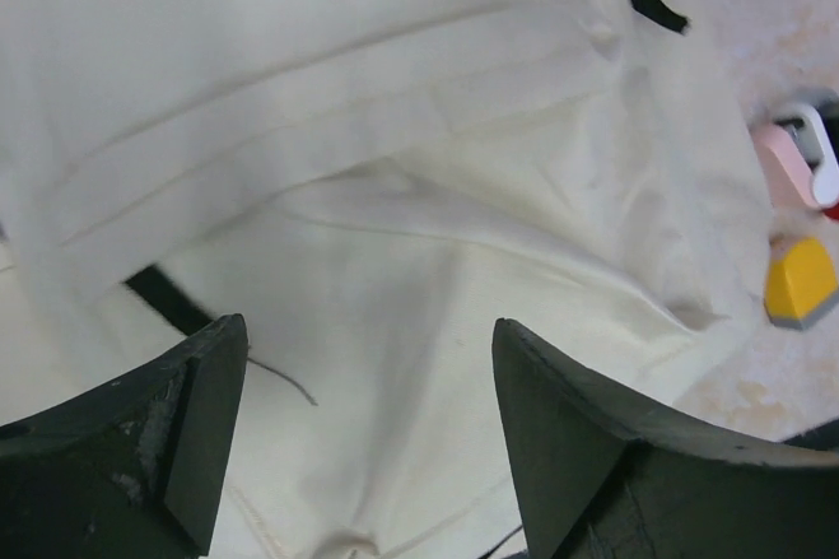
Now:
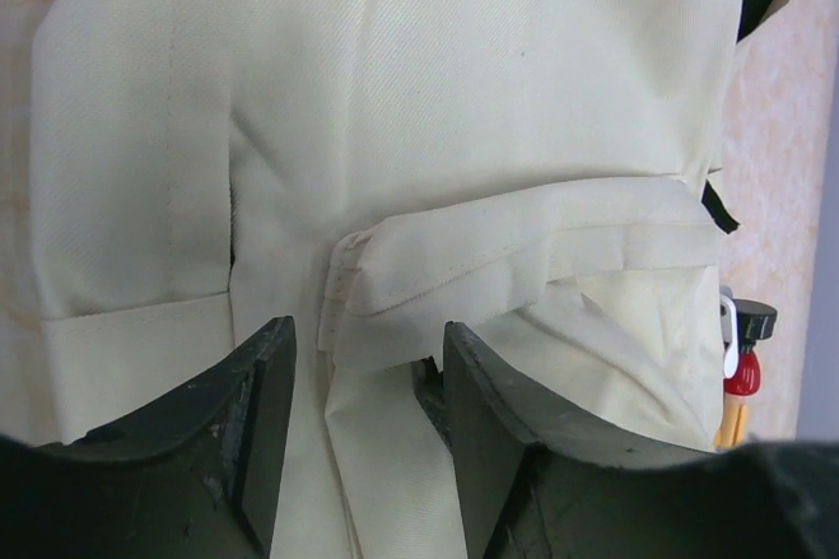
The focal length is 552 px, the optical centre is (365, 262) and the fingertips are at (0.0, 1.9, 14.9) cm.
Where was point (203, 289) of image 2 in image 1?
out of view
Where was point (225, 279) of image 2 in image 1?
[5, 254]
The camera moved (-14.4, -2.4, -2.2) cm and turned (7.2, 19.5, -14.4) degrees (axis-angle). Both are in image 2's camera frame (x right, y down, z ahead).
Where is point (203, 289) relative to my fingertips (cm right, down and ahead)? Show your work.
Match in image 1: out of view, so can't triangulate
Depth ≈ 15.2 cm
Right of the camera = (x - centre x) · depth / focal length = (203 - 365) · 15.2 / 552 = -4.5 cm
Down from the camera = (y - centre y) · depth / focal length = (289 - 262) · 15.2 / 552 = 0.7 cm
From the fingertips = (right, down, depth) - fingertips = (-4.5, 0.7, 15.2) - (0.0, 1.9, 14.9) = (-4.5, -1.2, 0.3) cm
Is that point where the fingertips would close? maybe
